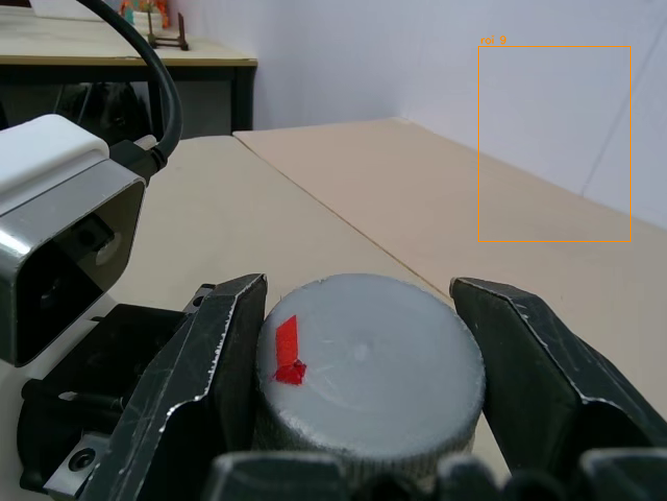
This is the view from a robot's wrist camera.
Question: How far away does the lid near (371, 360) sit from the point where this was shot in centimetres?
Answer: The lid near (371, 360) sits 8 centimeters from the camera.

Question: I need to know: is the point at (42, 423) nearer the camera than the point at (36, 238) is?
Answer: Nope

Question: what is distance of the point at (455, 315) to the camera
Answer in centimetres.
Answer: The point at (455, 315) appears at a camera distance of 9 centimeters.

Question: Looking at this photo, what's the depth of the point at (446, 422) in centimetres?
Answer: The distance from the camera to the point at (446, 422) is 7 centimeters.

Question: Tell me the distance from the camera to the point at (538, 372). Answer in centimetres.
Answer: Along the camera's viewing axis, the point at (538, 372) is 7 centimeters out.

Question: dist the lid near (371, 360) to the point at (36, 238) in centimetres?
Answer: The distance of the lid near (371, 360) from the point at (36, 238) is about 7 centimeters.

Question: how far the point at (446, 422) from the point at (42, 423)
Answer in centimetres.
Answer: The estimated distance from the point at (42, 423) to the point at (446, 422) is 11 centimeters.

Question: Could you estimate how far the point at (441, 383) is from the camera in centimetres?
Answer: The distance between the lens and the point at (441, 383) is 7 centimeters.

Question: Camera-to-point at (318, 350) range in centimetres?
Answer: The distance between the lens and the point at (318, 350) is 8 centimeters.

